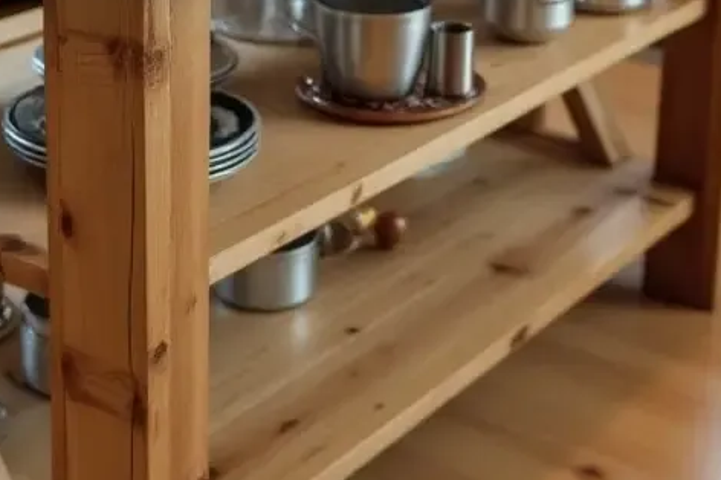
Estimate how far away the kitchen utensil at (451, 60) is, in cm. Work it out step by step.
Opposite edges: (451, 20), (451, 101)
Real size ≈ 9.6 cm
Apparent size = 101 - 20 = 81 px
Focal length ≈ 1810 px
Depth = focal length * real size / apparent size = 1810 * 9.6 / 81 = 214.5 cm
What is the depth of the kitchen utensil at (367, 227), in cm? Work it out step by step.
Opposite edges: (318, 232), (406, 226)
Real size ≈ 11.8 cm
Apparent size = sqrt((406 - 318)^2 + (232 - 226)^2) = 88 px
Depth = focal length * real size / apparent size = 1810 * 11.8 / 88 = 242.7 cm
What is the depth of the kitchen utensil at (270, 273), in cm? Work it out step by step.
Opposite edges: (216, 298), (320, 244)
Real size ≈ 14.6 cm
Apparent size = sqrt((320 - 216)^2 + (298 - 244)^2) = 117 px
Depth = focal length * real size / apparent size = 1810 * 14.6 / 117 = 225.9 cm
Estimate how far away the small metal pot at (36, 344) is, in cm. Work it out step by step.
Opposite edges: (33, 293), (35, 394)
Real size ≈ 11.8 cm
Apparent size = sqrt((35 - 33)^2 + (394 - 293)^2) = 101 px
Depth = focal length * real size / apparent size = 1810 * 11.8 / 101 = 211.5 cm
